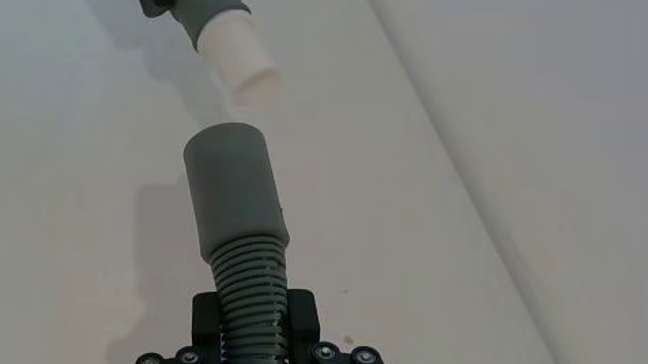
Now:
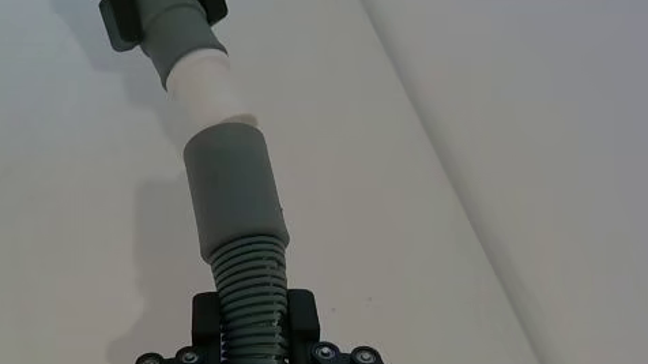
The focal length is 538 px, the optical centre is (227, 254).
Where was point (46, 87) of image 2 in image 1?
[58, 81]
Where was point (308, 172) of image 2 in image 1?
[312, 160]
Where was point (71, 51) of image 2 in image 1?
[81, 45]
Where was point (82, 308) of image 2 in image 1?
[97, 290]
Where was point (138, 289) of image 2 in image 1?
[150, 272]
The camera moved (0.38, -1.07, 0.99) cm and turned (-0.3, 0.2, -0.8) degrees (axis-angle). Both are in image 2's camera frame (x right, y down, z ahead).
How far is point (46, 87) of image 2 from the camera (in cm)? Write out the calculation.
Match in image 1: (58, 81)
Lens distortion: small
Corrected for the turn = (58, 81) rotated by (0.3, -0.2, 0.8) degrees = (58, 75)
Disparity in x = 58 - 46 = 12 px
Pixels from centre = 58 - 227 = -169 px
Depth = (focal length × move right - pixels from centre × move ahead) / disparity = (538 × 0.38 - (-169) × 0.99) / 12 = (204.44 - (-167.31)) / 12 = 371.75 / 12 = 31.0 cm
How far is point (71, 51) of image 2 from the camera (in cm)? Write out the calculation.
Match in image 1: (81, 45)
Lens distortion: small
Corrected for the turn = (81, 45) rotated by (0.3, -0.2, 0.8) degrees = (82, 40)
Disparity in x = 82 - 71 = 11 px
Pixels from centre = 82 - 227 = -145 px
Depth = (focal length × move right - pixels from centre × move ahead) / disparity = (538 × 0.38 - (-145) × 0.99) / 11 = (204.44 - (-143.55)) / 11 = 347.99 / 11 = 31.6 cm
